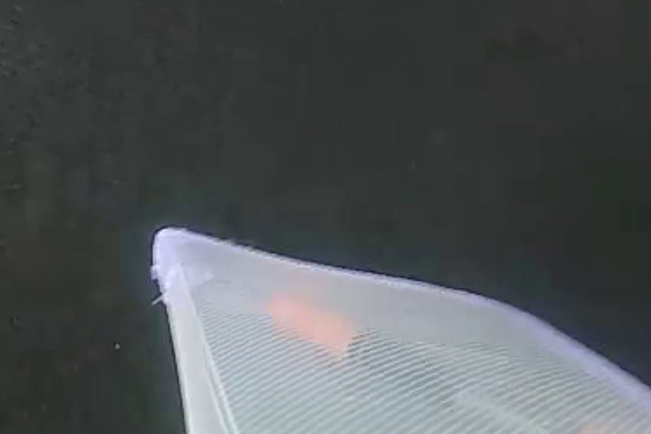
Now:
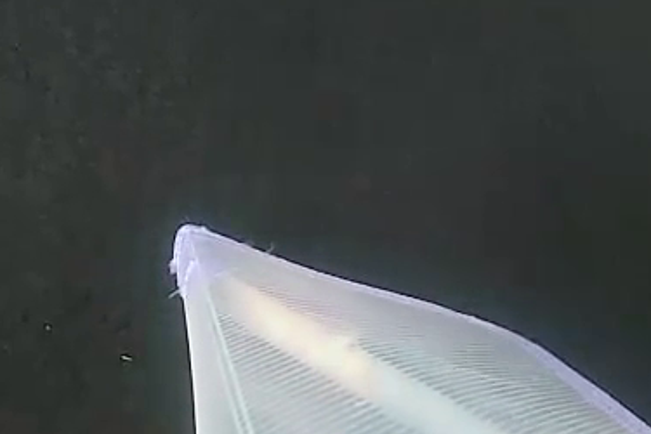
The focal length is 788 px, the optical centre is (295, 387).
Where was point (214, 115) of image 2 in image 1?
[292, 132]
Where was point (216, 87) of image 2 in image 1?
[295, 104]
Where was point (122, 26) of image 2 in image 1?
[202, 40]
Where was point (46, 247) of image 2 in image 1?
[118, 264]
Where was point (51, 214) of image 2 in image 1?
[124, 231]
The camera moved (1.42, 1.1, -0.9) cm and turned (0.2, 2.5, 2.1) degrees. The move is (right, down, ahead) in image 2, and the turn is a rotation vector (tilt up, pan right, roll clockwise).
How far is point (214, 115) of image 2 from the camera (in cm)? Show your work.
Match in image 1: (292, 132)
Lens distortion: small
Corrected for the turn = (292, 132) rotated by (-0.2, -2.5, -2.1) degrees = (248, 136)
Disparity in x = 248 − 214 = 34 px
Pixels from centre = 248 − 295 = -47 px
Depth = (focal length × move right − pixels from centre × move ahead) / disparity = (788 × 1.42 − (-47) × (-0.9)) / 34 = (1118.96 − 42.3) / 34 = 1076.66 / 34 = 31.7 cm
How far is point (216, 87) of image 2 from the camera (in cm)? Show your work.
Match in image 1: (295, 104)
Lens distortion: small
Corrected for the turn = (295, 104) rotated by (-0.2, -2.5, -2.1) degrees = (250, 108)
Disparity in x = 250 − 216 = 34 px
Pixels from centre = 250 − 295 = -45 px
Depth = (focal length × move right − pixels from centre × move ahead) / disparity = (788 × 1.42 − (-45) × (-0.9)) / 34 = (1118.96 − 40.5) / 34 = 1078.46 / 34 = 31.7 cm
